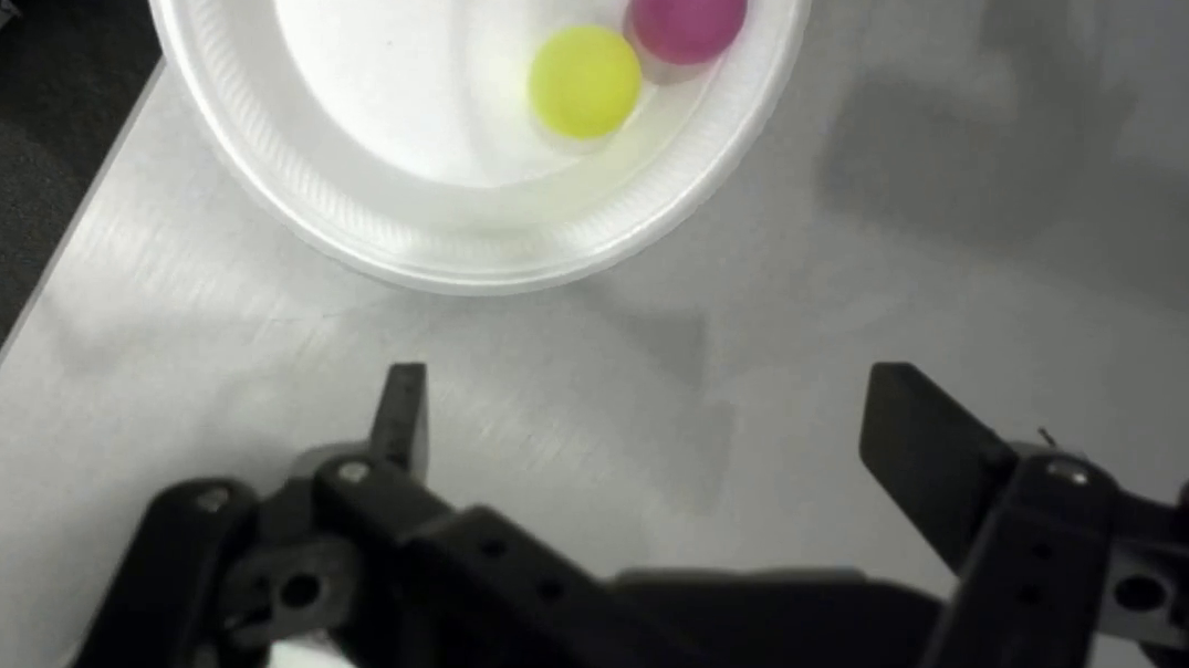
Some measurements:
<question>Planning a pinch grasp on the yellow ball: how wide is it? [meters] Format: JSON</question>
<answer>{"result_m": 0.039}</answer>
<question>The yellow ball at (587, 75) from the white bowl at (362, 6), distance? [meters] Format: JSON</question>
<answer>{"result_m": 0.083}</answer>
